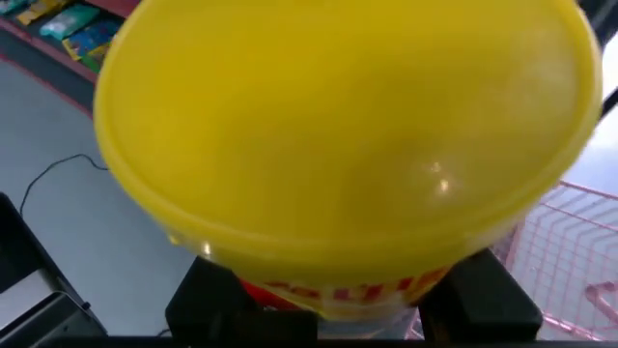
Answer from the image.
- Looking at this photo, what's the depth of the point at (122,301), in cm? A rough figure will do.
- That's 120 cm.
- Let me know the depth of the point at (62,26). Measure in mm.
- Looks like 1172 mm.
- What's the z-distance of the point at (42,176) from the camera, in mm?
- Approximately 1523 mm.
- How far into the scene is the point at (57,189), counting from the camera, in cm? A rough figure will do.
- Its depth is about 149 cm.
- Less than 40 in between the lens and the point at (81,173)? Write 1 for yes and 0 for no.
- 0
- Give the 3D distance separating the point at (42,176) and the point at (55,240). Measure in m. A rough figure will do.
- Around 0.38 m, point to point.
